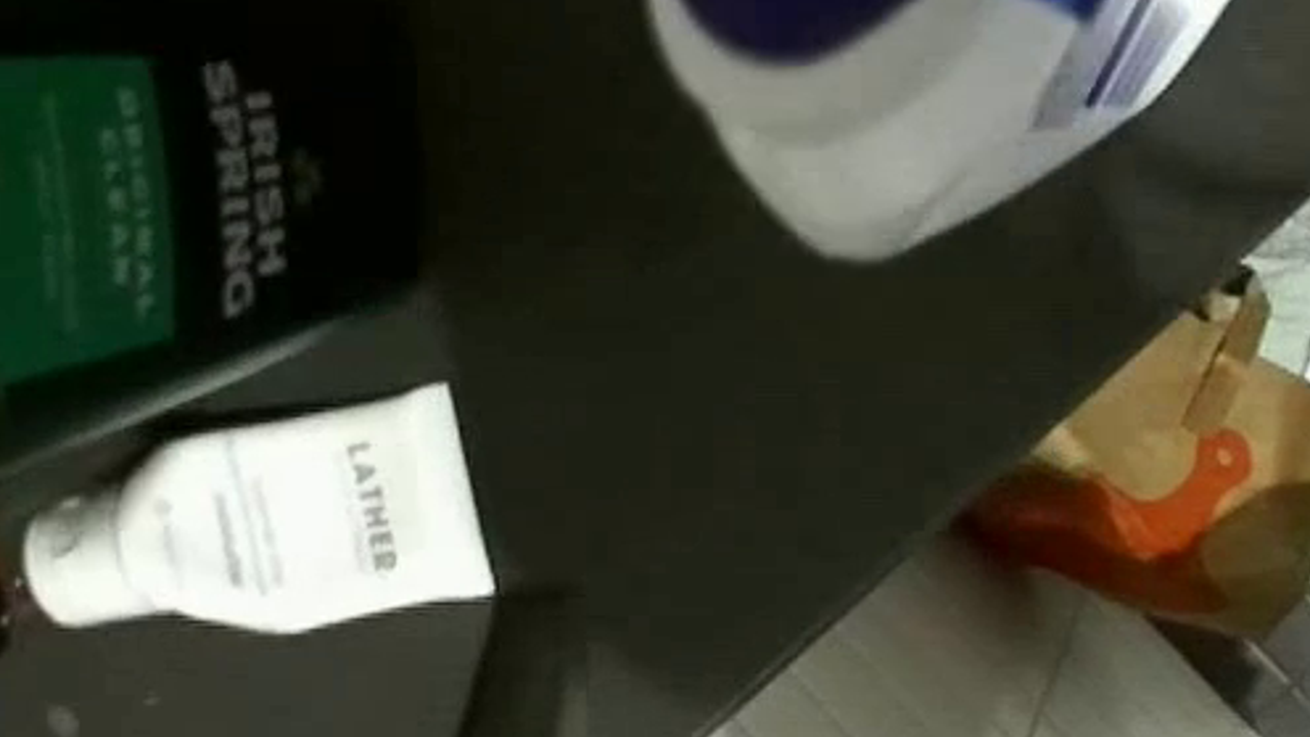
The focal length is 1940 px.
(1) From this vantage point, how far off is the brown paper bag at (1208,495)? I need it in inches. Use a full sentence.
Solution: In this image, the depth of the brown paper bag at (1208,495) is roughly 41.5 in.
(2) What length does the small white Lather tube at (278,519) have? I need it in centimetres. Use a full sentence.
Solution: The object referred to as the small white Lather tube at (278,519) is roughly 10.0 cm long.
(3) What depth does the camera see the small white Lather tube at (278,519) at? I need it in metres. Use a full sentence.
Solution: The distance between the lens and the small white Lather tube at (278,519) is 0.428 m.
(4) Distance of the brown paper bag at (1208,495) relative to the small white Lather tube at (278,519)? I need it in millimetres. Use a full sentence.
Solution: The 3D distance between the small white Lather tube at (278,519) and the brown paper bag at (1208,495) comes to 718 mm.
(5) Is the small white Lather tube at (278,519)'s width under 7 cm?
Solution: yes
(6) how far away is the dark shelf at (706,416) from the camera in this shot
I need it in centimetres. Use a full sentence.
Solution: The range from the camera to the dark shelf at (706,416) is 40.6 cm.
